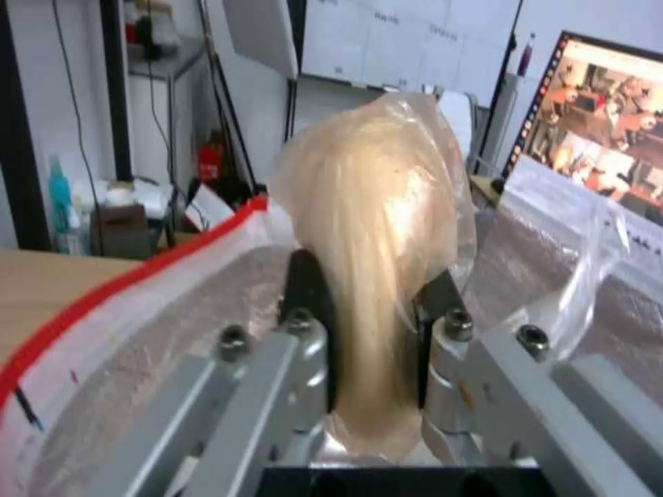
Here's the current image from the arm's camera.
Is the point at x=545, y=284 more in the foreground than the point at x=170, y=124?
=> Yes.
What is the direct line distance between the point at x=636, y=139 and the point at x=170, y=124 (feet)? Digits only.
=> 5.9
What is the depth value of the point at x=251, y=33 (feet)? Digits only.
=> 5.2
